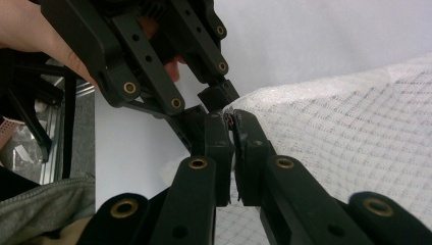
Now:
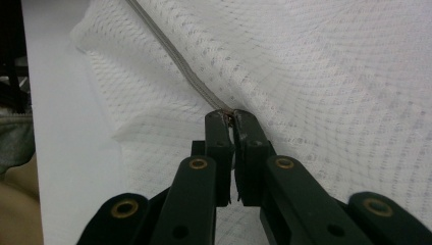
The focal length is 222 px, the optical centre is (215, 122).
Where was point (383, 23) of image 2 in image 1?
out of view
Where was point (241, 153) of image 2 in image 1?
on the gripper
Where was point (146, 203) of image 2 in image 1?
on the gripper
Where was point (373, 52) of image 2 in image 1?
out of view
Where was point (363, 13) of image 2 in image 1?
out of view
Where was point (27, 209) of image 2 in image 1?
out of view
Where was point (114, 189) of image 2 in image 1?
out of view
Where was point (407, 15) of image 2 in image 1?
out of view
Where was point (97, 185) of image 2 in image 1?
out of view
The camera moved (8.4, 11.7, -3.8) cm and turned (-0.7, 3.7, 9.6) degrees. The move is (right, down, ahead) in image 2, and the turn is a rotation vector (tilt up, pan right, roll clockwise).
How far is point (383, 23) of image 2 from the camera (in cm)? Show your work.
Same point in image 1: out of view, so can't triangulate
Estimated depth ~ 12.9 cm
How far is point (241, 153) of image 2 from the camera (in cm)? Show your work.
Same point in image 1: it moves with the camera, so can't triangulate
Estimated depth ~ 7.9 cm
